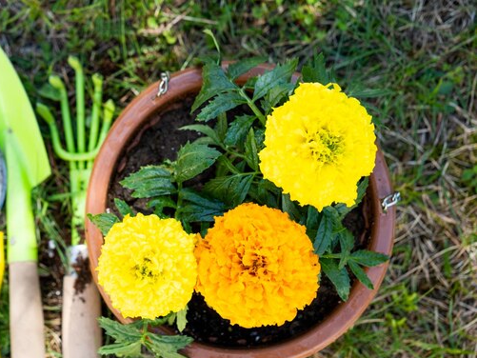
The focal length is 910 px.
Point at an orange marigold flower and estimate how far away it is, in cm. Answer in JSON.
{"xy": [257, 267], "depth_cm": 49.5}
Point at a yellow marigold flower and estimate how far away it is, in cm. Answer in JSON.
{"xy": [319, 146], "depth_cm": 47.6}
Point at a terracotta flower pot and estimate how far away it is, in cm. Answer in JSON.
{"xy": [220, 354], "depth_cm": 60.3}
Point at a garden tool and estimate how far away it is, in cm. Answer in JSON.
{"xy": [24, 171], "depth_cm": 68.6}
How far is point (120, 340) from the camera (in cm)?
55.8
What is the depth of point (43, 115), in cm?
70.9
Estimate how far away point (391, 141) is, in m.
0.740
